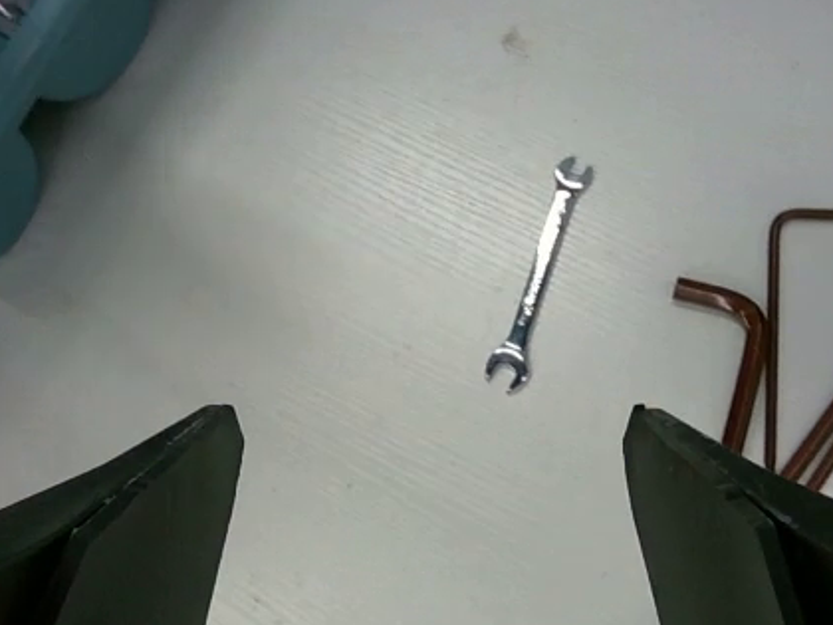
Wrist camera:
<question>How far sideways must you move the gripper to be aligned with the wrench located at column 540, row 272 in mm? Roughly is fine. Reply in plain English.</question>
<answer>Close to 54 millimetres to the right.</answer>
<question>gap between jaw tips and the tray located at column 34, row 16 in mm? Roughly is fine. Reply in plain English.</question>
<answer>The gap is 330 millimetres.</answer>
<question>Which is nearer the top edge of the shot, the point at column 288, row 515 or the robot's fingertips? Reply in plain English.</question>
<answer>The robot's fingertips are closer to the top edge than the point at column 288, row 515.</answer>
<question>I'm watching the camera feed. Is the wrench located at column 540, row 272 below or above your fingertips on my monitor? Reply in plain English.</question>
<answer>The wrench located at column 540, row 272 appears above the fingertips in the frame.</answer>
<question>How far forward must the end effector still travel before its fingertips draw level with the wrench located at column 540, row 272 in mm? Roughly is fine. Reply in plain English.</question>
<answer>Roughly 186 millimetres ahead of the tips.</answer>
